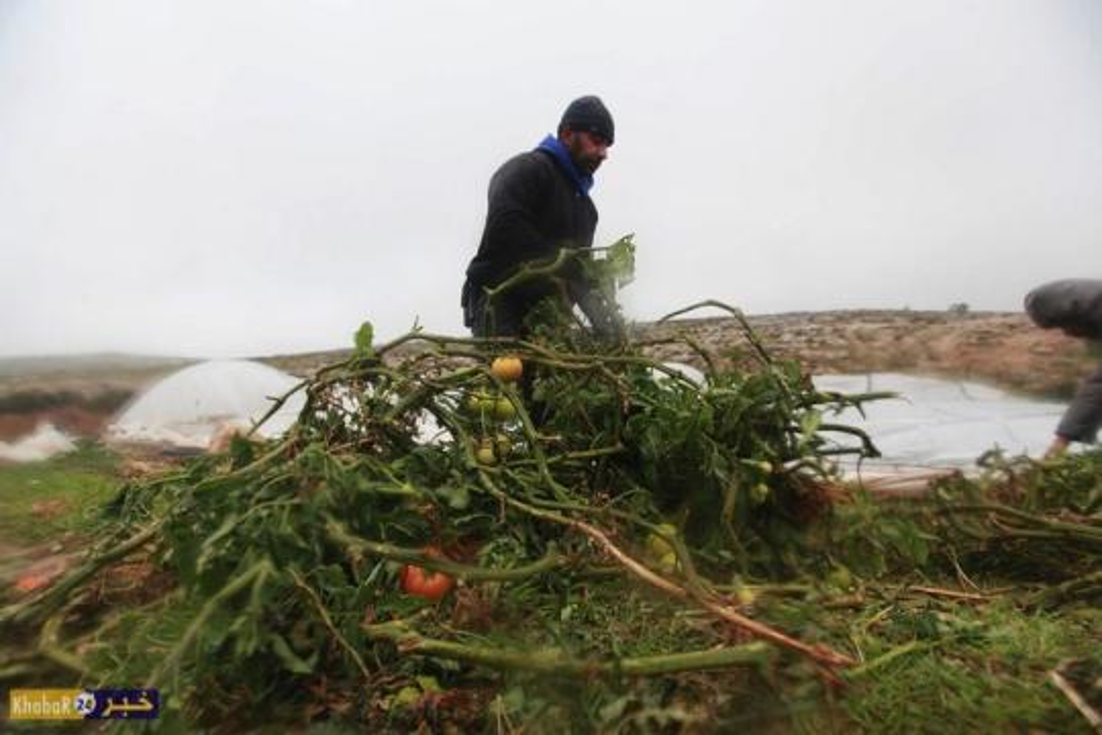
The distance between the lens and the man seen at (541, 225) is 10 feet.
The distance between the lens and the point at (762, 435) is 7 feet.
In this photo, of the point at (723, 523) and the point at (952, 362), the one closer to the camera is the point at (723, 523).
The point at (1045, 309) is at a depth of 10 feet.
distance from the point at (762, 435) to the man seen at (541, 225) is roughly 4 feet
